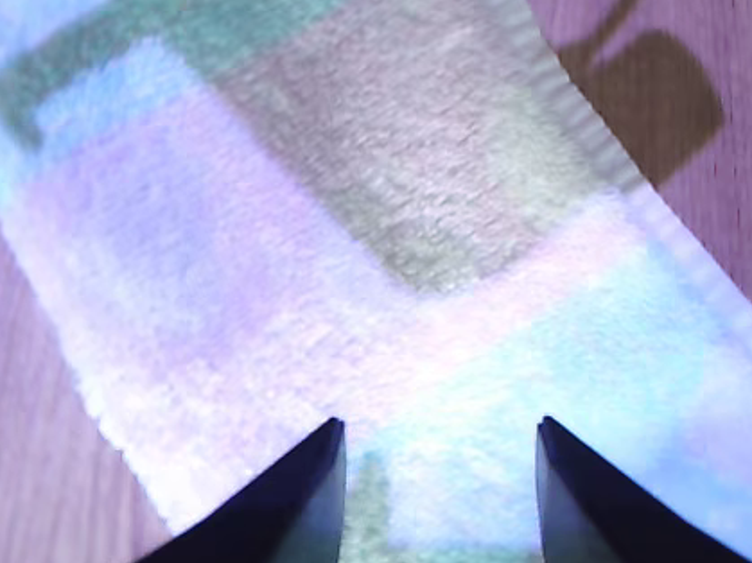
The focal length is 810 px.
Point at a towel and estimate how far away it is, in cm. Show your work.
Pixel: (381, 198)
Edges: (100, 422), (568, 78)
Size in pixels = √((568 - 100)² + (422 - 78)²) = 581 px
Real size ≈ 12.7 cm
Distance from the camera = focal length × real size / size in pixels = 810 × 12.7 / 581 = 17.7 cm
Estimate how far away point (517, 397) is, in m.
0.167
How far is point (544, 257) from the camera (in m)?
0.171
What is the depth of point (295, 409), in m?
0.163
